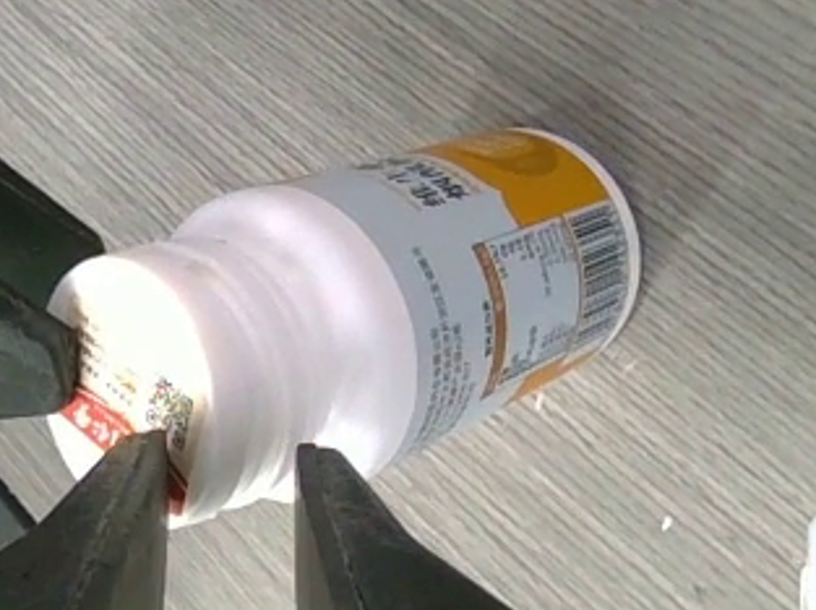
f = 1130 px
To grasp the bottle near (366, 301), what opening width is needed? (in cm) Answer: 4.3 centimetres.
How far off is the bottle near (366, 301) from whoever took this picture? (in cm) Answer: 15.4 centimetres.
